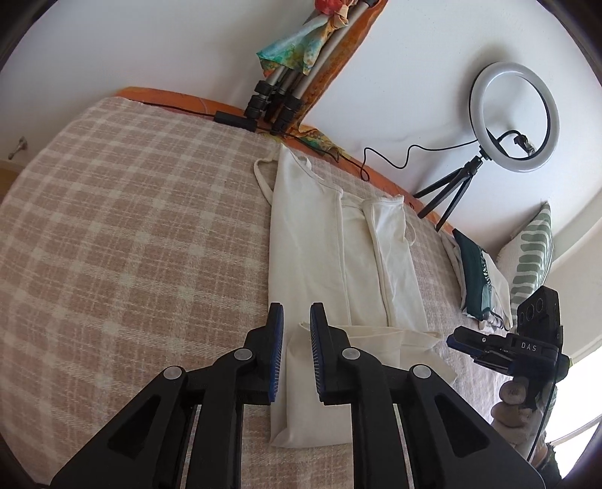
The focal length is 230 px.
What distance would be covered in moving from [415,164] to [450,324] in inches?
13.84

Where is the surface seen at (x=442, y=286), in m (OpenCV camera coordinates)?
(0.256, 0.065, 0.344)

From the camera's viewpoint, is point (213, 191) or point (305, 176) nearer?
point (213, 191)

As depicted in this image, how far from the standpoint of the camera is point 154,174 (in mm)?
191

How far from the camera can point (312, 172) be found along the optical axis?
0.294m

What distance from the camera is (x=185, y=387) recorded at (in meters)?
0.061

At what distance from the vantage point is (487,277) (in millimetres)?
395

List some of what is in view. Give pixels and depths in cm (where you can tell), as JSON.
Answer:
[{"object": "small tripod", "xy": [464, 173], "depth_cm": 38.3}, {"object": "dark green garment", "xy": [474, 278], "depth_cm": 34.8}, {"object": "striped pillow", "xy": [534, 256]}, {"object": "checked bedspread", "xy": [132, 226], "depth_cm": 15.5}]

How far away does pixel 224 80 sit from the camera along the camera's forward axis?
301 millimetres

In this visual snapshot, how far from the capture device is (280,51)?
21.8 centimetres

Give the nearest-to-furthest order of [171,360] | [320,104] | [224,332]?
[171,360], [224,332], [320,104]

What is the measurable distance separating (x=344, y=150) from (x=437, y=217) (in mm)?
342

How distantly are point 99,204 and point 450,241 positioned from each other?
590 mm

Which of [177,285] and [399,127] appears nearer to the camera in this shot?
[177,285]

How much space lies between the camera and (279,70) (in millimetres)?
255

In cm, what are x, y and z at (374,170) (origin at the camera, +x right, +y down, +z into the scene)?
(17.4, -17.4, 47.0)

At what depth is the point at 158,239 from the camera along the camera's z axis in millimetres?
163

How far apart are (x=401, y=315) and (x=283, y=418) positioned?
178 millimetres
